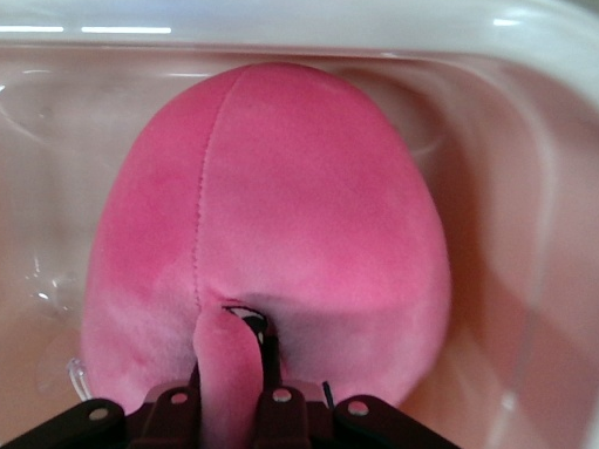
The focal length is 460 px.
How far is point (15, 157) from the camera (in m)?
0.274
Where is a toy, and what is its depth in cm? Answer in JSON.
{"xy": [225, 380], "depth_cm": 11.3}
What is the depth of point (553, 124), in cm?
12.1
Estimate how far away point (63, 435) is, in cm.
10.1
